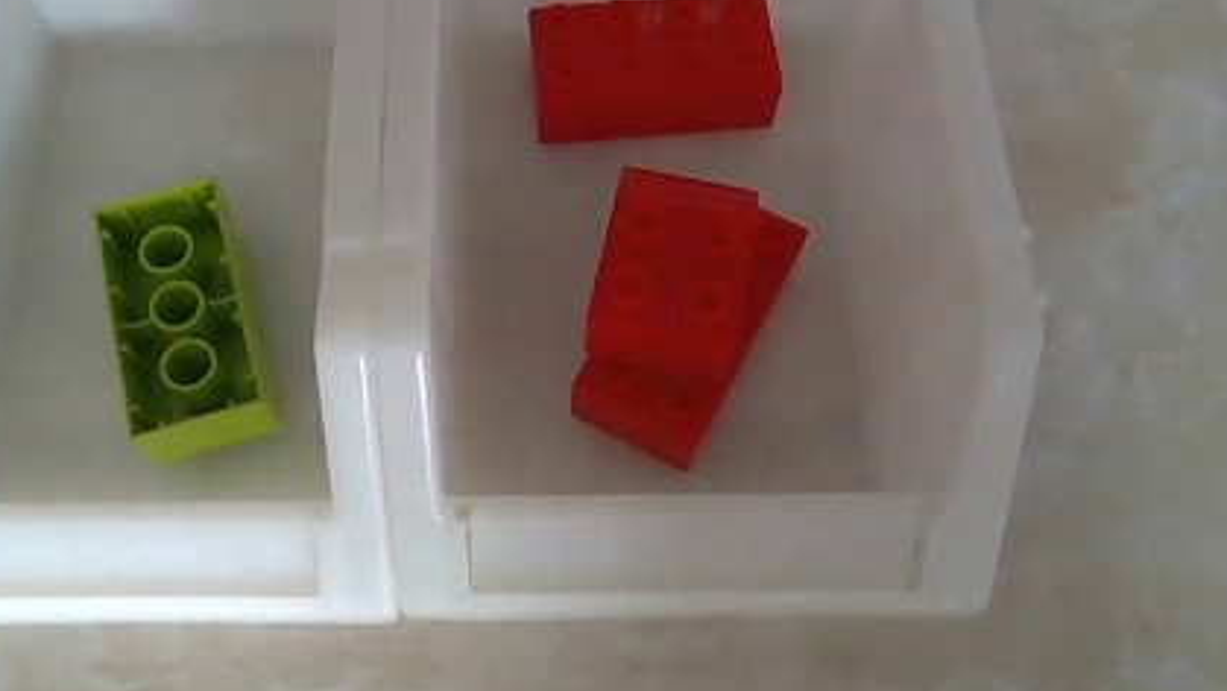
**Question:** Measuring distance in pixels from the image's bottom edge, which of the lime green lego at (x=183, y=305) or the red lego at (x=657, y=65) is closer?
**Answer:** The lime green lego

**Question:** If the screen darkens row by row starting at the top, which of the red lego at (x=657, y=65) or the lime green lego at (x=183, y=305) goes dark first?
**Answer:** The red lego

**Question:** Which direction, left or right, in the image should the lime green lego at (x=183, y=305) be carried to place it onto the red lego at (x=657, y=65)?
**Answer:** Right

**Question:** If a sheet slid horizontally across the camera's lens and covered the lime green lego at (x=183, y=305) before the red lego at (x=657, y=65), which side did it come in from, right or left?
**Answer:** Left

